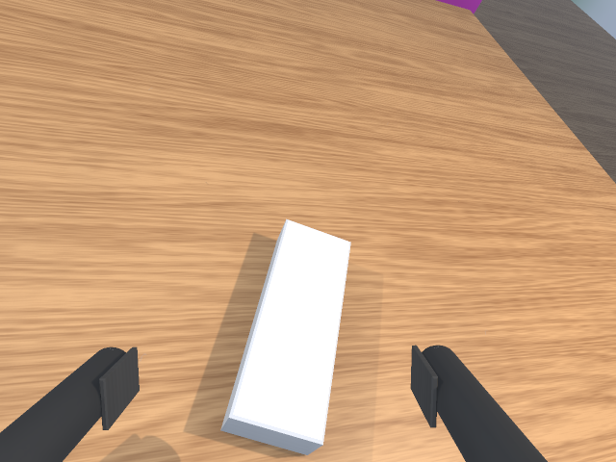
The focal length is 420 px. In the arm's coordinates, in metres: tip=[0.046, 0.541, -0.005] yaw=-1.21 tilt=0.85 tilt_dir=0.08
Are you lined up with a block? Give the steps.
Block: pixel (292, 344)
Going straight down, the gripper lands at: (227, 436)
Offset right in the image ≈ 0.024 m
Offset up in the image ≈ 0.039 m
Image right, in the arm's axes = (cos(yaw), sin(yaw)) = (cos(-1.21), sin(-1.21)) = (0.353, -0.936)
Image up, in the arm's axes = (-sin(yaw), cos(yaw)) = (0.936, 0.353)
Move = offset right × image right + offset up × image up = 0.024 × (0.353, -0.936) + 0.039 × (0.936, 0.353) = (0.045, -0.009) m
Target = tip + move = (0.046, 0.541) + (0.045, -0.009) = (0.091, 0.532) m
Distance to move = √(0.045² + (-0.009)²) = 0.046 m
Lined up (within 0.02 m)? 0.046 ≥ 0.02, so no
